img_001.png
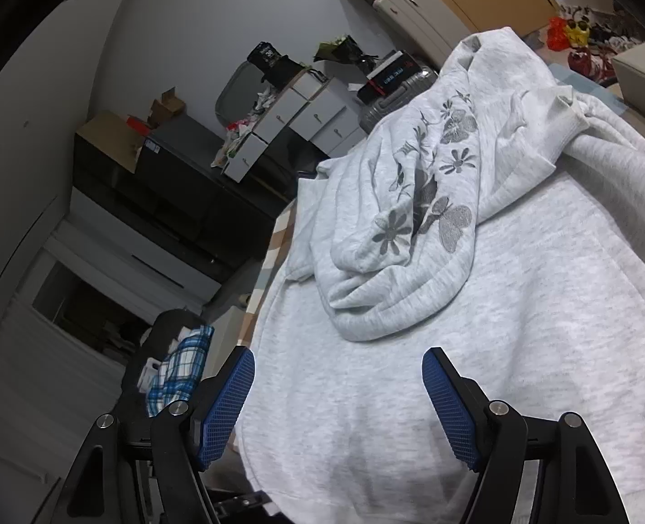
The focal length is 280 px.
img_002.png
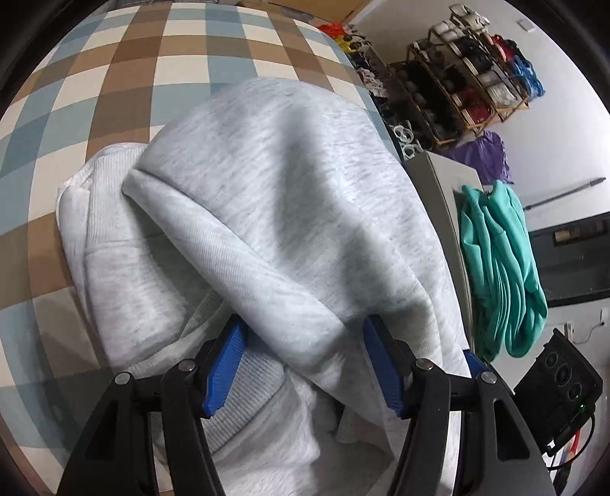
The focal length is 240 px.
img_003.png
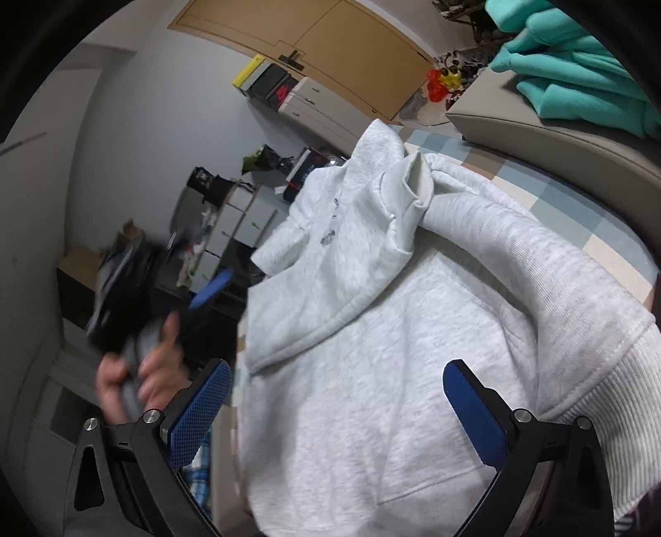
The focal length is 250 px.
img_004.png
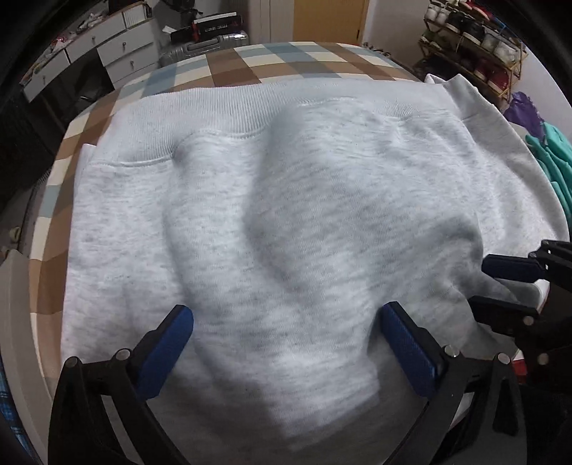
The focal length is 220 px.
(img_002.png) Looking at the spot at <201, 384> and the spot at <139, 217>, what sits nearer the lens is the spot at <201, 384>.
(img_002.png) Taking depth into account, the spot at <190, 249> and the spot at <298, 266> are 0.051 m apart.
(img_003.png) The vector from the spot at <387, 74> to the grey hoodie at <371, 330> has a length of 2.185 m.
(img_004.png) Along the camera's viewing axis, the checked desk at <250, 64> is 0.289 m out.
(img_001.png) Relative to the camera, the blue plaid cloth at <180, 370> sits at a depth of 0.458 m.
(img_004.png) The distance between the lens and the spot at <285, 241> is 0.110 m.
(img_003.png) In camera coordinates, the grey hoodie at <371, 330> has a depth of 0.258 m.
